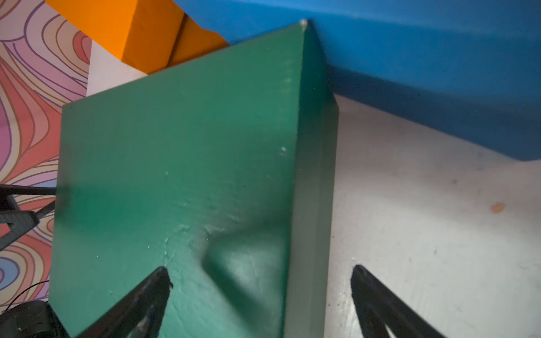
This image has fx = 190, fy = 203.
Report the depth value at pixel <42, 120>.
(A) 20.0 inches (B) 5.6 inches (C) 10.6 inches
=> A
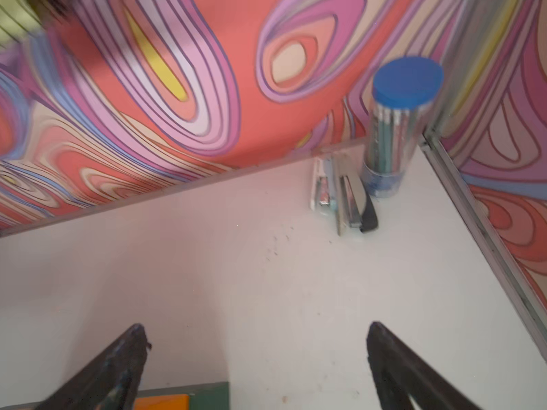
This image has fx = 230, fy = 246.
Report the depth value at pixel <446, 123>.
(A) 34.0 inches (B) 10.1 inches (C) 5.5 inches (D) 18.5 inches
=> D
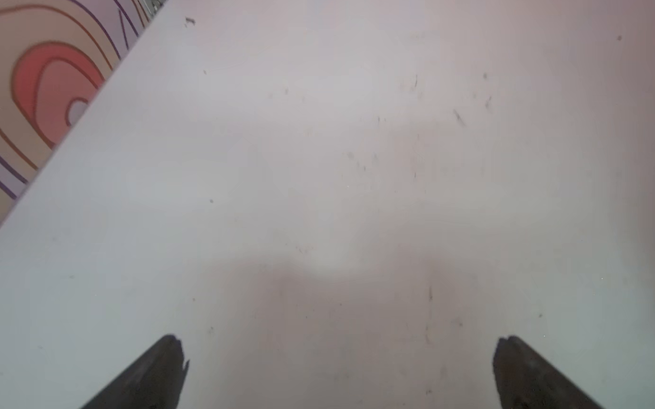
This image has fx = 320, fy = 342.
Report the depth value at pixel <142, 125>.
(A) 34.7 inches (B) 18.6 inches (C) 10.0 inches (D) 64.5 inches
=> C
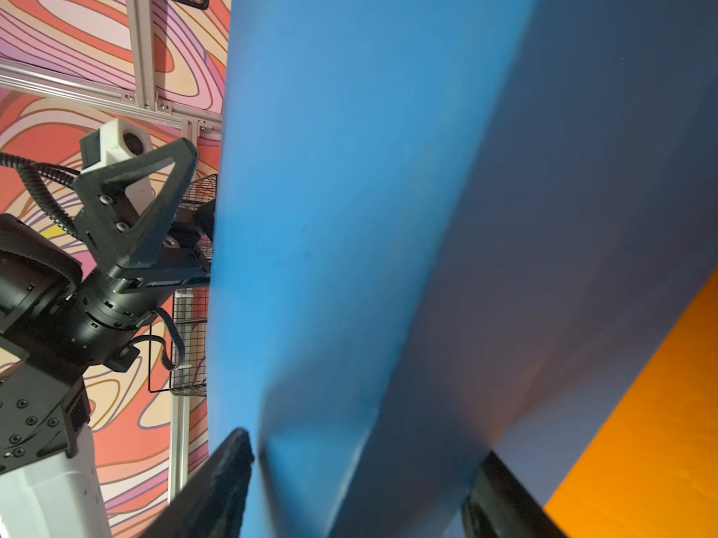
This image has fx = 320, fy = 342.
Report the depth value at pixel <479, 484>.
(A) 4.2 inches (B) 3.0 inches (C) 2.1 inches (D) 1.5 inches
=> B
